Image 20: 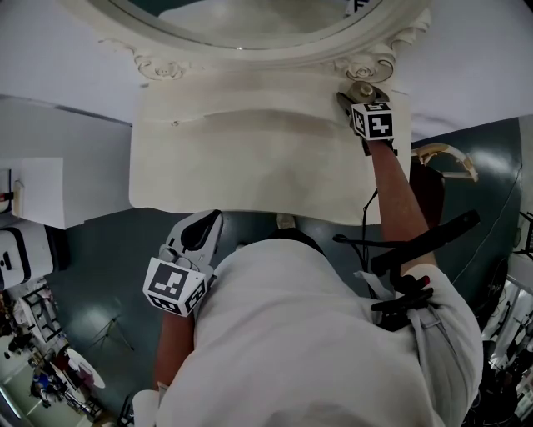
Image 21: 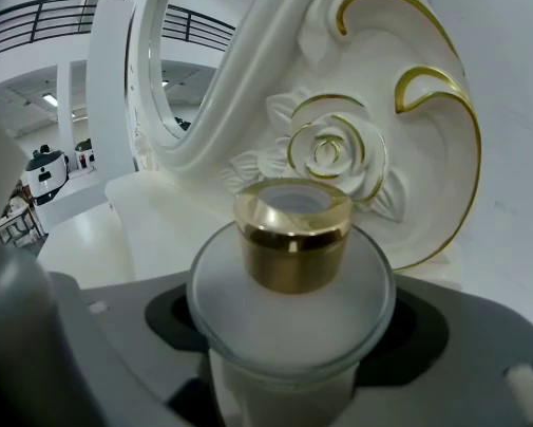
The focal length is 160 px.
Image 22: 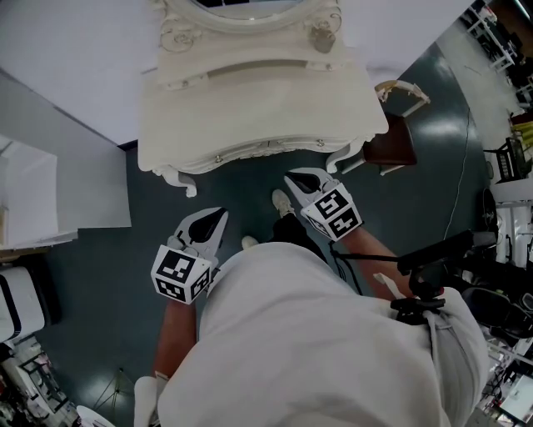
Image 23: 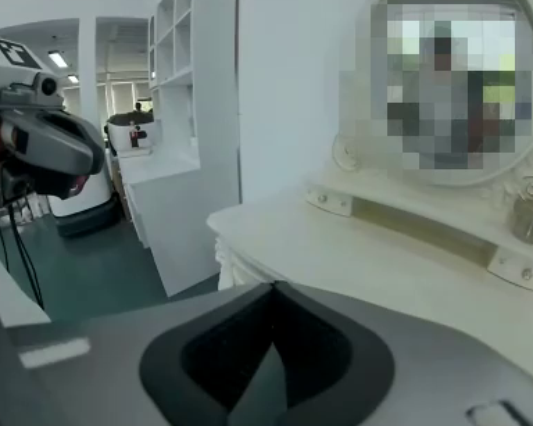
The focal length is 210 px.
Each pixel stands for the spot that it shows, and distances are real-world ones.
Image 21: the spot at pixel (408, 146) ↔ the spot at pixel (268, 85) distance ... 10cm
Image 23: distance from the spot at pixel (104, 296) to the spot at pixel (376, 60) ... 197cm
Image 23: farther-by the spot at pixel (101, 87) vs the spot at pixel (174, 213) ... 213cm
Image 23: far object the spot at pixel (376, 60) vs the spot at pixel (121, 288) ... The spot at pixel (121, 288)
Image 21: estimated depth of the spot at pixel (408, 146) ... 6cm
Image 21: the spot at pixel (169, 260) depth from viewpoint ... 17cm
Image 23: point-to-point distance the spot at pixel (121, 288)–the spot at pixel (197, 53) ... 158cm
